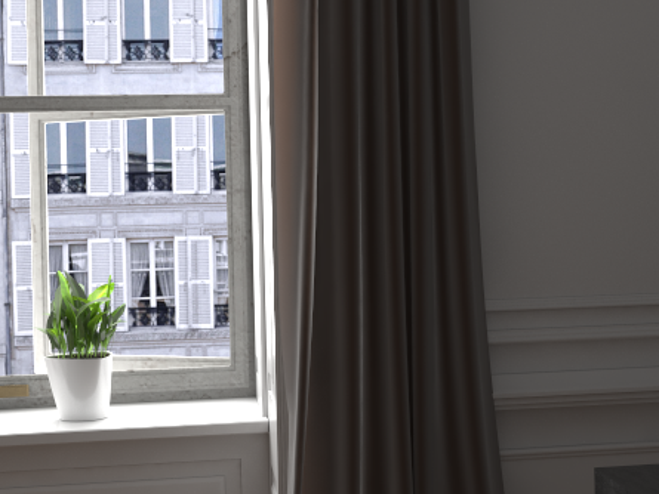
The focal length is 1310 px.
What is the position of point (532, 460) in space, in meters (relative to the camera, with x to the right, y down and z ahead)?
(0.45, 0.48, 2.93)

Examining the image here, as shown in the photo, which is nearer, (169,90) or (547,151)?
(547,151)

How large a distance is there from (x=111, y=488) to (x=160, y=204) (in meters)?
3.26

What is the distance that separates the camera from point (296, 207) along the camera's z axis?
2.74 metres

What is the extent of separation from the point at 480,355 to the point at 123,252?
3751mm

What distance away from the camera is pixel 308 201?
107 inches

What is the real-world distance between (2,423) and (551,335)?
1.35 meters

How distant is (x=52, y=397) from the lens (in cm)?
349

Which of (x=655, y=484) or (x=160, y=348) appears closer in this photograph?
(x=655, y=484)

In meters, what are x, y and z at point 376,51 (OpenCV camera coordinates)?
(0.10, -0.42, 2.77)

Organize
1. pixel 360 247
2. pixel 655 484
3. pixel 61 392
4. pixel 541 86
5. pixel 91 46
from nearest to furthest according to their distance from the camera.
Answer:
pixel 655 484
pixel 360 247
pixel 541 86
pixel 61 392
pixel 91 46

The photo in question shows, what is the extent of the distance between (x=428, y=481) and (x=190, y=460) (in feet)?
2.36

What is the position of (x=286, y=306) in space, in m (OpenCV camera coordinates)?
(-0.09, 0.12, 2.77)

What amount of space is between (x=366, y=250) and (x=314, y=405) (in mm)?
345

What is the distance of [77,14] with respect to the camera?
248 inches

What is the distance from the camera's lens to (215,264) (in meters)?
6.37

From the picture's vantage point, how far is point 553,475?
9.65 ft

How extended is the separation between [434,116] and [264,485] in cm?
104

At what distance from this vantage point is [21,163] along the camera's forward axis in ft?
20.6

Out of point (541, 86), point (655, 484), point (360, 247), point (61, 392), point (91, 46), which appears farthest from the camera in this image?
point (91, 46)

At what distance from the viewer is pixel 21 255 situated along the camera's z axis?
20.6 ft

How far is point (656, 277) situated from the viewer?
2.96 meters

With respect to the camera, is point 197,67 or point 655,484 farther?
point 197,67
